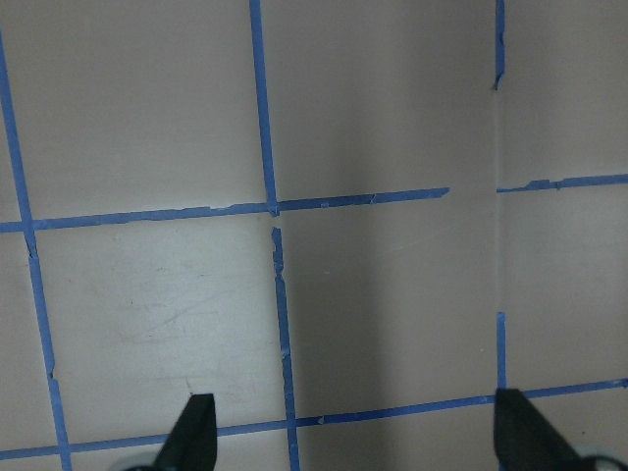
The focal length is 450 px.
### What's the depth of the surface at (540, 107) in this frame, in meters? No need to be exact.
About 0.48 m from the camera.

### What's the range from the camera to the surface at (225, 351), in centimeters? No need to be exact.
48 cm from the camera.

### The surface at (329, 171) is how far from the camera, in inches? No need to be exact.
Close to 18 in.

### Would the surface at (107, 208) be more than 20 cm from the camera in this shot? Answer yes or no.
Yes

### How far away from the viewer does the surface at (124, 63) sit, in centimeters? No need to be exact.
Close to 43 cm.

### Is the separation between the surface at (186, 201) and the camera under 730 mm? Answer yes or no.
Yes

